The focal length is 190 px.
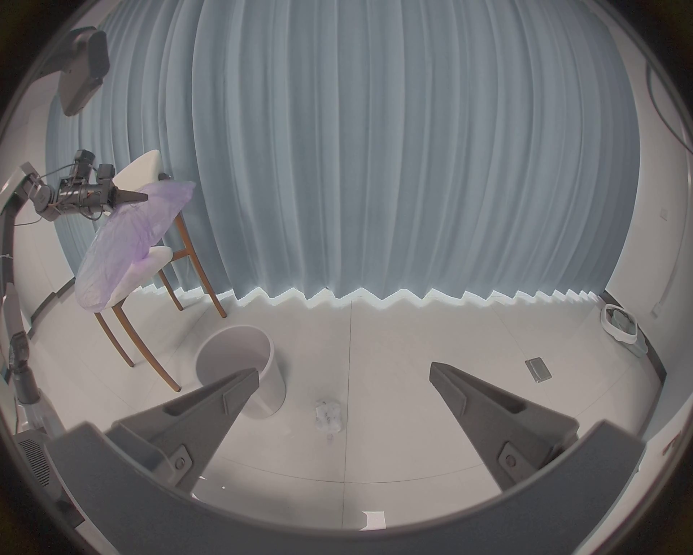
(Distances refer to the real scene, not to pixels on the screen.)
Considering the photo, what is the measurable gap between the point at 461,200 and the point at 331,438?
0.92m

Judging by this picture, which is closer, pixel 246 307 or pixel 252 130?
pixel 252 130

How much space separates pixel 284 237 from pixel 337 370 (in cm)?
60.1

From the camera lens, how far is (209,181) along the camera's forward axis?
592mm

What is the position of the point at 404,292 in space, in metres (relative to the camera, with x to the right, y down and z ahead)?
(0.296, 0.068, 0.925)

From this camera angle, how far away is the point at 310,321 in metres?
0.79

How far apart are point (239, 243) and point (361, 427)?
2.889ft

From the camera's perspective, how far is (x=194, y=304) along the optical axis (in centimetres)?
88.4

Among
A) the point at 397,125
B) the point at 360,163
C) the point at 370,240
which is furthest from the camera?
the point at 370,240

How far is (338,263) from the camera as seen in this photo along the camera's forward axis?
0.82 m

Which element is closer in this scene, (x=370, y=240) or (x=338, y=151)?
(x=338, y=151)

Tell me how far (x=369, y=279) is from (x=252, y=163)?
0.72m

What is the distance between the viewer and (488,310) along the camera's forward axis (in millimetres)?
776

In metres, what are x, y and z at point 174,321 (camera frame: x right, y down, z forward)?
(-0.906, 0.228, 0.766)

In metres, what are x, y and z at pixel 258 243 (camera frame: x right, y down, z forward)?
(-0.381, -0.153, 0.774)

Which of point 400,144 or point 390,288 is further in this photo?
point 390,288

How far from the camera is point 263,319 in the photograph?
2.646ft

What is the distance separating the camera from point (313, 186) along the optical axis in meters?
0.68

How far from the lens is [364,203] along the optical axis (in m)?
0.71

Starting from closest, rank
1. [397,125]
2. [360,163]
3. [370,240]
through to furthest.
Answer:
[397,125] → [360,163] → [370,240]

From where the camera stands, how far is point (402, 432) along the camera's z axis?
42.4 cm

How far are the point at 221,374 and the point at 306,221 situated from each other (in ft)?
2.00

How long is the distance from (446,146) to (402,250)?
44.1 centimetres
